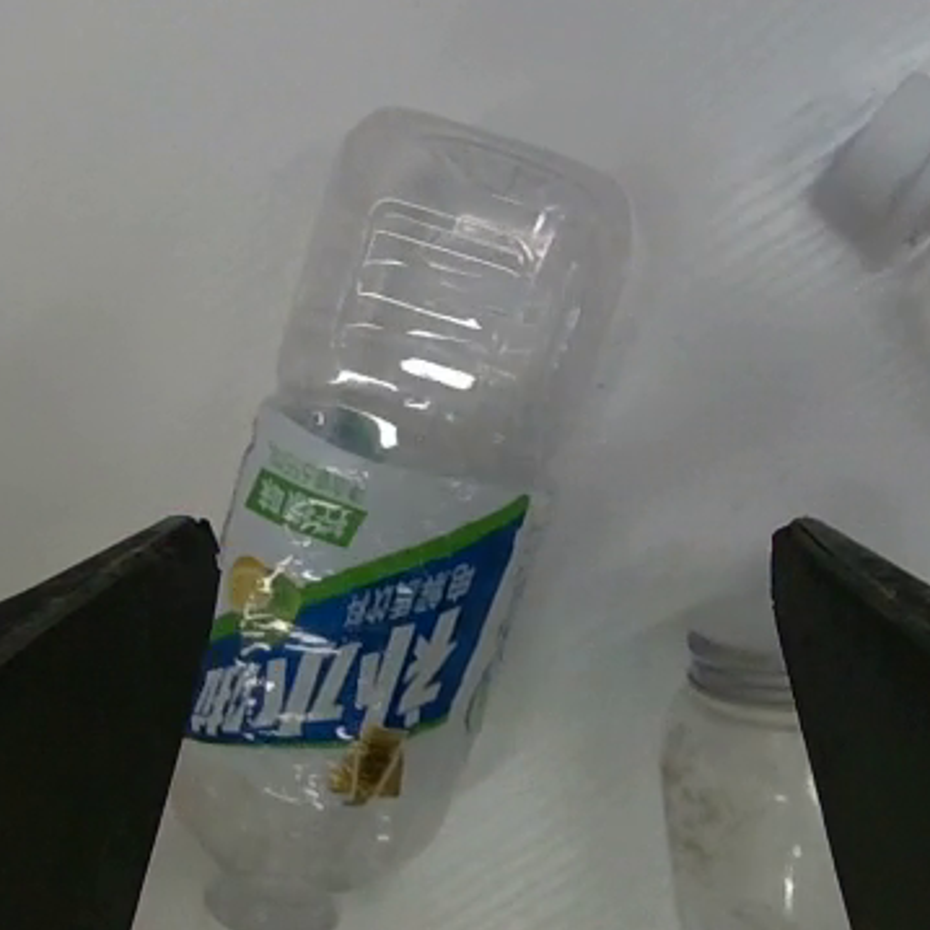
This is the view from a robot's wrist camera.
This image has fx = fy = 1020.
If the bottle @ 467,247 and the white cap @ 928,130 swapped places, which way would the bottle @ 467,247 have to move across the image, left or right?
Right

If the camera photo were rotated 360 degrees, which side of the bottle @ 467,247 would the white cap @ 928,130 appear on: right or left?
Right

